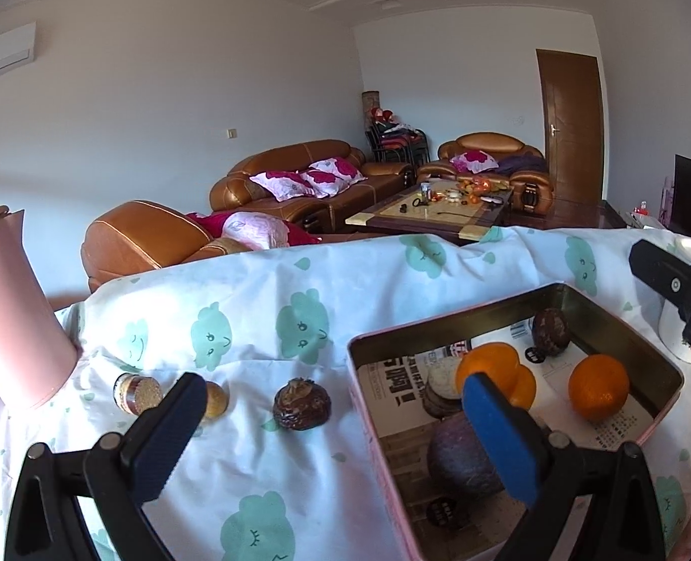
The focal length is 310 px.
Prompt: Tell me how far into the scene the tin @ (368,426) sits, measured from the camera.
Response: ~0.138 metres

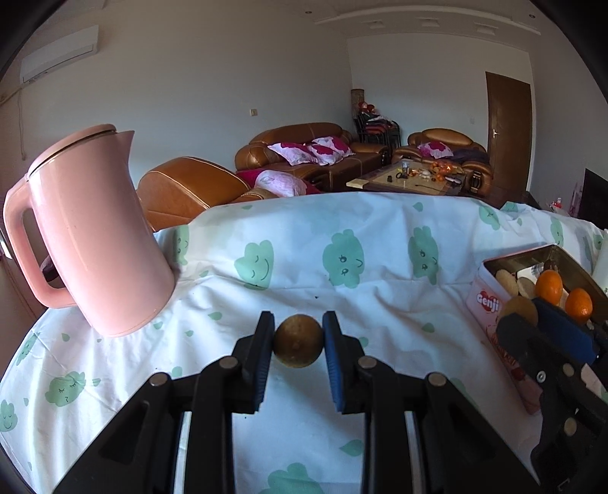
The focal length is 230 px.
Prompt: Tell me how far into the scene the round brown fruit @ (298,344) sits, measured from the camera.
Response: ~0.103 metres

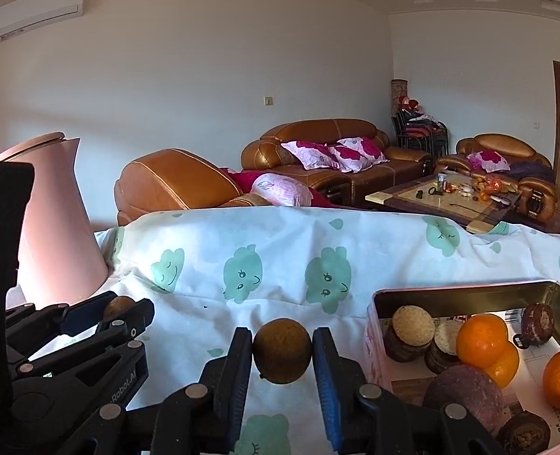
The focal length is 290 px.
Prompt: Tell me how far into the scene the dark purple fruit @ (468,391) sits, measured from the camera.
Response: ~0.104 metres

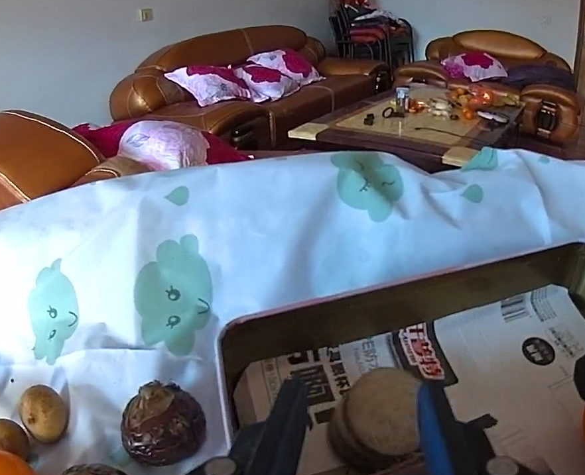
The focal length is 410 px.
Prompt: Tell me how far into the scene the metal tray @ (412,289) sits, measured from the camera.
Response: ~0.171 metres

